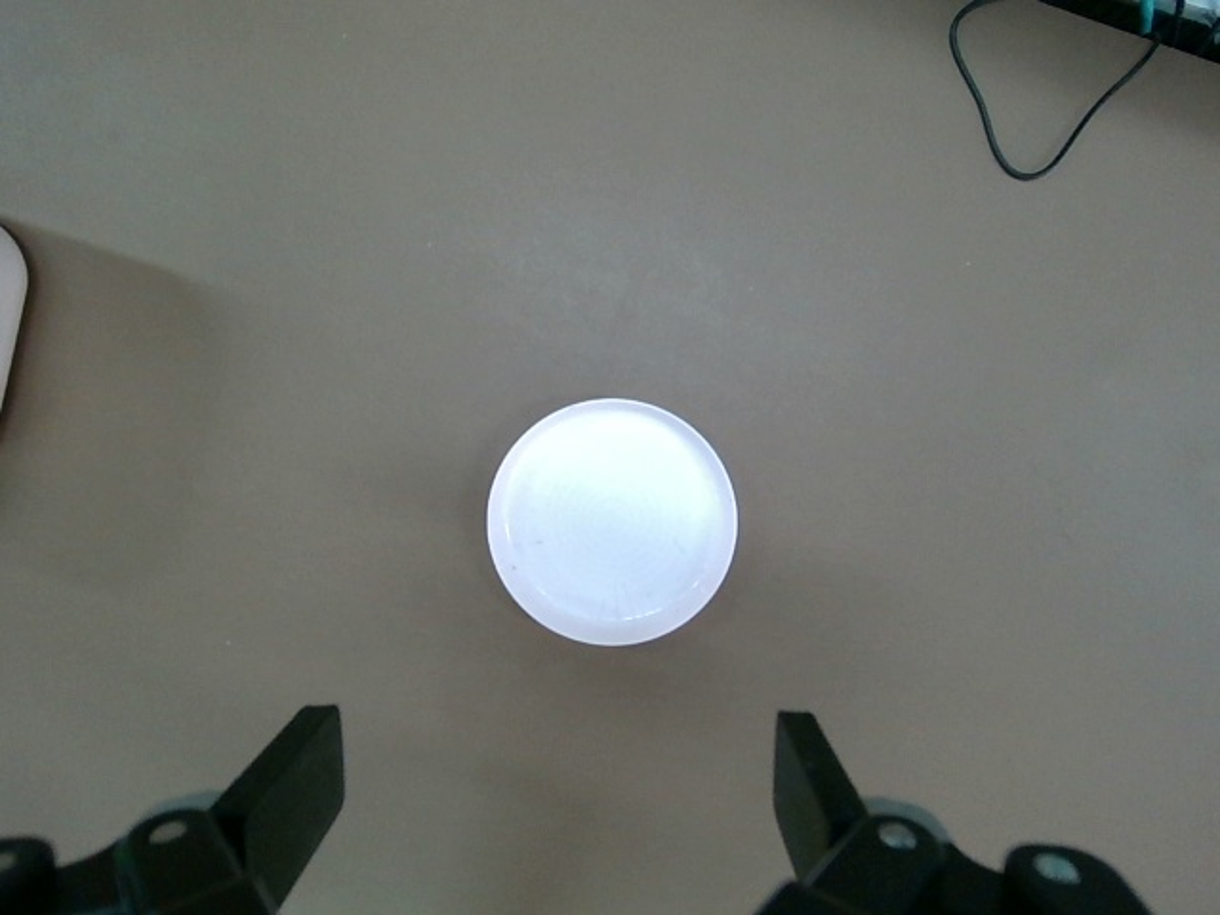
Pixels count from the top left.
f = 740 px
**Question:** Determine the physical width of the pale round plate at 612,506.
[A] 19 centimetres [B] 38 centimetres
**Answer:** [A]

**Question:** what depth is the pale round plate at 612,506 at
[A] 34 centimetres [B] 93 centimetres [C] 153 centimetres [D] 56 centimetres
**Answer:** [D]

